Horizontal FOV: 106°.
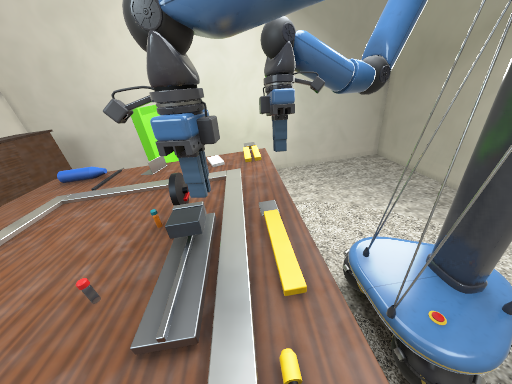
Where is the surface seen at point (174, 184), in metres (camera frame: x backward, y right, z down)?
(-0.433, -0.180, -0.017)

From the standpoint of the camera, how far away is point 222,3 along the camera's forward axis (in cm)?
20.2

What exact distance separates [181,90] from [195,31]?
7.0 centimetres

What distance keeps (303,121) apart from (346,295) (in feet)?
6.647

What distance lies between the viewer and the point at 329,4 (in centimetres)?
196.4

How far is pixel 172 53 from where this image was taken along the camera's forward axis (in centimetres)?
22.1

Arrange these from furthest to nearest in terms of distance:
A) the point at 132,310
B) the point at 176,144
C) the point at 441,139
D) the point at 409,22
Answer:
the point at 441,139, the point at 409,22, the point at 132,310, the point at 176,144

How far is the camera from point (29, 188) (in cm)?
169.7

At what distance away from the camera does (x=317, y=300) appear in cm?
26.6

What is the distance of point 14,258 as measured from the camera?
42.9cm

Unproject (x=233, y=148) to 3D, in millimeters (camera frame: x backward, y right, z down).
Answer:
(-2539, -292, -565)

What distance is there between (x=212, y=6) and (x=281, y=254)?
333 millimetres

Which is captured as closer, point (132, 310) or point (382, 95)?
point (132, 310)

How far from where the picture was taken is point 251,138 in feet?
8.211

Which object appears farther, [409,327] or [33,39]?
[33,39]

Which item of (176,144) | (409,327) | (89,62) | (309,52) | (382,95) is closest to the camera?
(176,144)

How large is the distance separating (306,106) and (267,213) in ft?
7.594

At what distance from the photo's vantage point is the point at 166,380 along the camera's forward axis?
0.210 metres

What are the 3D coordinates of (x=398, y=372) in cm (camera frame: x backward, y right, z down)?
(-76.4, 55.7, 70.5)

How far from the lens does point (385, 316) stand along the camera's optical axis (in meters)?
0.712

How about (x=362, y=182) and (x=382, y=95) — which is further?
(x=382, y=95)

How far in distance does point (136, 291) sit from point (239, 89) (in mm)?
2335

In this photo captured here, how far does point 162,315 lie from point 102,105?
8.963 feet
